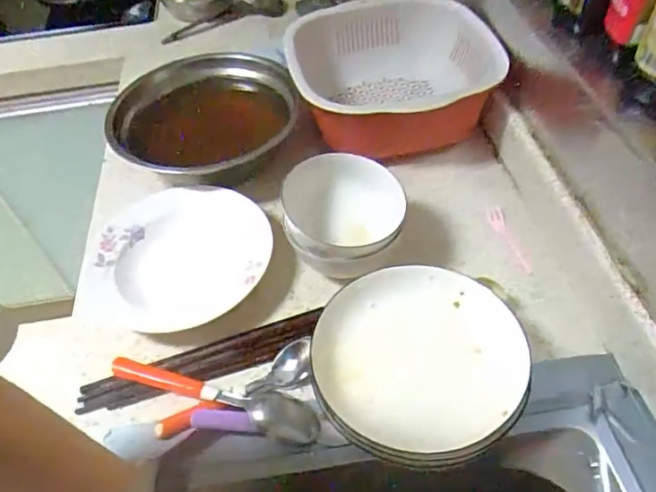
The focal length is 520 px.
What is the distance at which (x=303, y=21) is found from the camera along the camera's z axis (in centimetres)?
72.8

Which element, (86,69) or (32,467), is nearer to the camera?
(32,467)

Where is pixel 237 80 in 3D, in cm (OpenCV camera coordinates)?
(-13.1, -23.9, 75.0)

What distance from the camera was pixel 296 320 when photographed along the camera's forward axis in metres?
0.528

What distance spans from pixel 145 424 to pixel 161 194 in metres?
0.271

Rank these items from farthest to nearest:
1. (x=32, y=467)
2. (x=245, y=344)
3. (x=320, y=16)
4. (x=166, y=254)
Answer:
(x=320, y=16), (x=166, y=254), (x=245, y=344), (x=32, y=467)

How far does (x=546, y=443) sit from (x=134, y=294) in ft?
1.398

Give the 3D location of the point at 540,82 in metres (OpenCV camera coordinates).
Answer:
(0.247, -0.191, 0.611)

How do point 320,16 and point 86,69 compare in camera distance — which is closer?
point 320,16

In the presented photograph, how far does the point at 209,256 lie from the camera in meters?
0.572

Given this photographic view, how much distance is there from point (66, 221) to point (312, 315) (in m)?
0.889

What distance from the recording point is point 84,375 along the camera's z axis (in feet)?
1.657

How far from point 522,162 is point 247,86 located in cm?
39.6

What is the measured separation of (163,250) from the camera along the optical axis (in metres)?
0.585

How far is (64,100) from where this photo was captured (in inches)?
37.60

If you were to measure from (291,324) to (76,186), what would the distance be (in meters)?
0.818

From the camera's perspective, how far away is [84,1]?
1.042 m

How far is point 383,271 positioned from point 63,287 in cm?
105.6

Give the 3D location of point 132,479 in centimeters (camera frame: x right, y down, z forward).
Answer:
(-12.7, 15.1, 33.5)

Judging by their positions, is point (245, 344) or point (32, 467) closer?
point (32, 467)

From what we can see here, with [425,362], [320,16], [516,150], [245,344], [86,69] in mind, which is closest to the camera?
[425,362]

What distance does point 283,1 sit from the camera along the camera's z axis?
39.04 inches

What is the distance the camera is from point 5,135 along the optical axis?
41.00 inches
